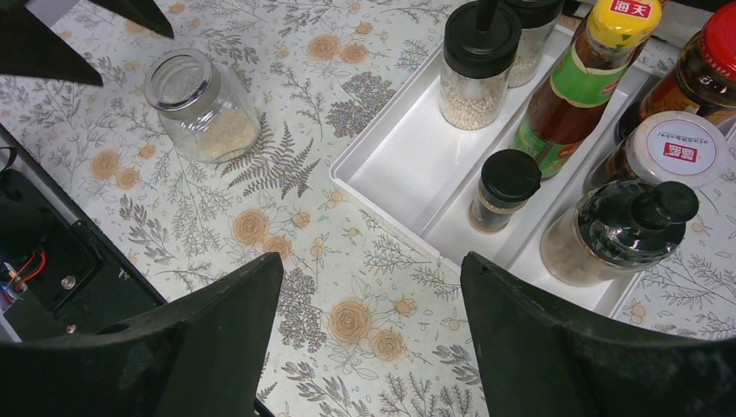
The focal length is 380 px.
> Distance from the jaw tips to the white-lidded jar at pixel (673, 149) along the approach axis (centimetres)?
Around 12.3 cm to go.
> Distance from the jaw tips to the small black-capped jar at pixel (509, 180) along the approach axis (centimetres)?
Around 10.7 cm to go.
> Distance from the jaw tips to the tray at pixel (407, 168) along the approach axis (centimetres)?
Around 20.6 cm to go.
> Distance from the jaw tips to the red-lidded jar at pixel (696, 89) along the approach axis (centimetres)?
Around 15.9 cm to go.
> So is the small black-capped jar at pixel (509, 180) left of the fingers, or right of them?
Right, no doubt.
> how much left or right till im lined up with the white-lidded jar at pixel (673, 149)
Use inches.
Maybe 8.5 in right.
